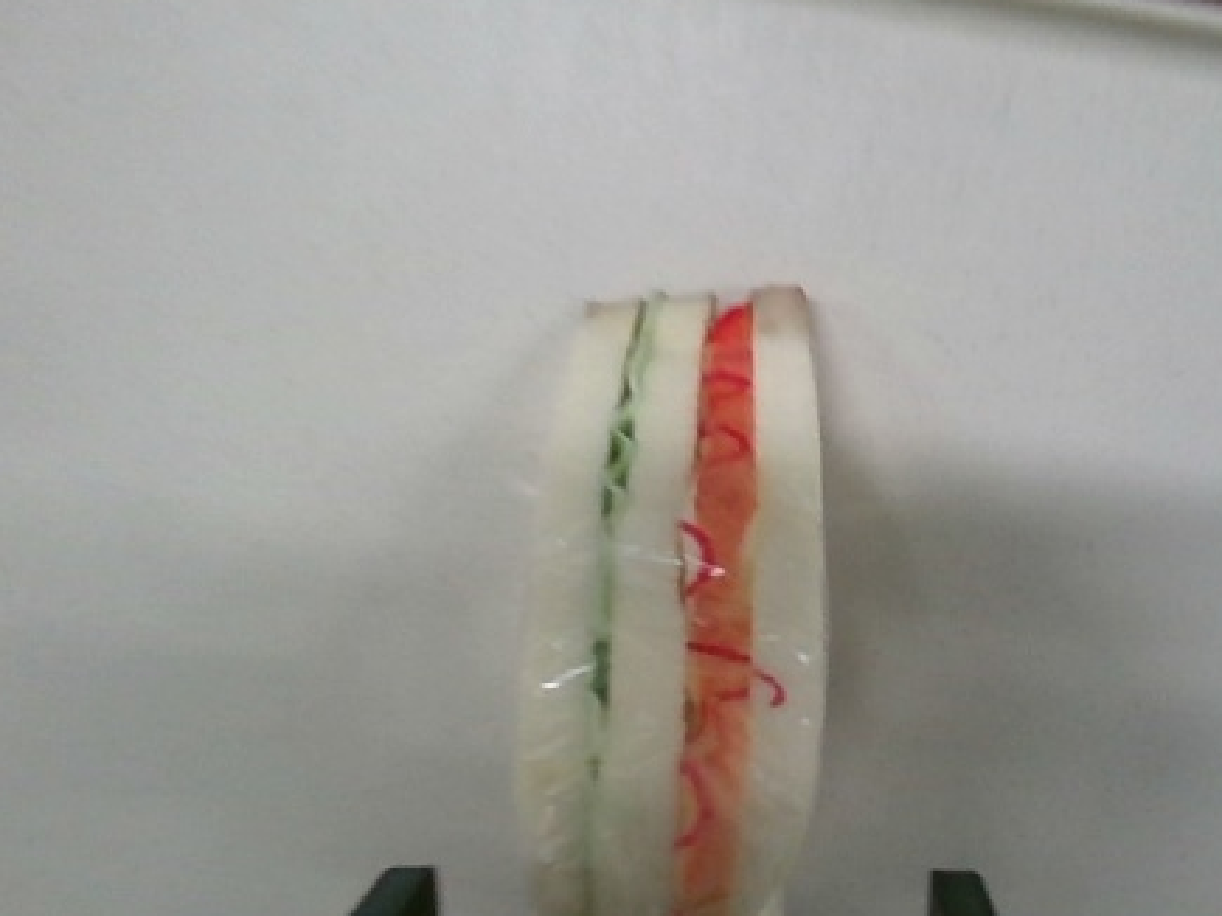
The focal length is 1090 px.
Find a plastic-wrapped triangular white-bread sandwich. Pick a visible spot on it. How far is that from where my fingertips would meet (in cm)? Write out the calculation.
Where the fingertips would meet: at (690, 906), depth: about 16.3 cm
Plastic-wrapped triangular white-bread sandwich: at (672, 715), depth: about 17.0 cm
Forward = object depth - fingertip depth = 17.0 - 16.3 = 0.7 cm
Right of the fingertips: about -0.3 cm
Down from the fingertips: about -2.8 cm
Straight-line distance = sqrt(forward^2 + right^2 + down^2) = sqrt(0.7^2 + (-0.3)^2 + (-2.8)^2) = 2.9 cm
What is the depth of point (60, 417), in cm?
23.4
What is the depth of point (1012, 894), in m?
0.261
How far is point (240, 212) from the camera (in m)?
0.222
